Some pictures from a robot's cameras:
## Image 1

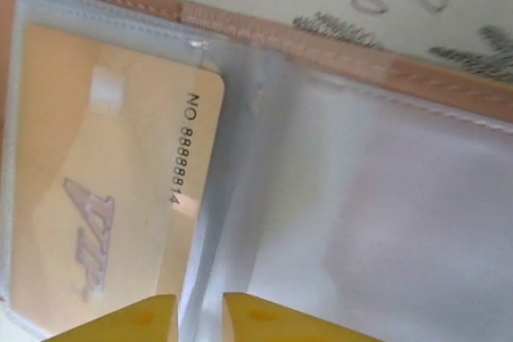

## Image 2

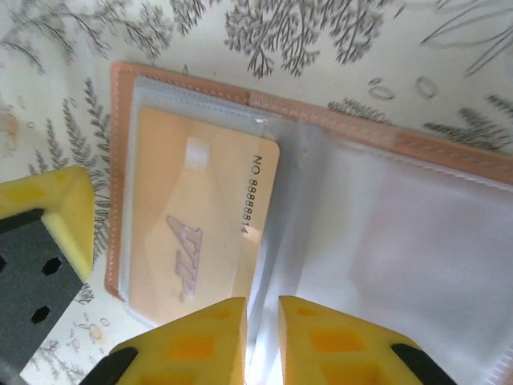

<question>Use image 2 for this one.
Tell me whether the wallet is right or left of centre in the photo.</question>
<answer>right</answer>
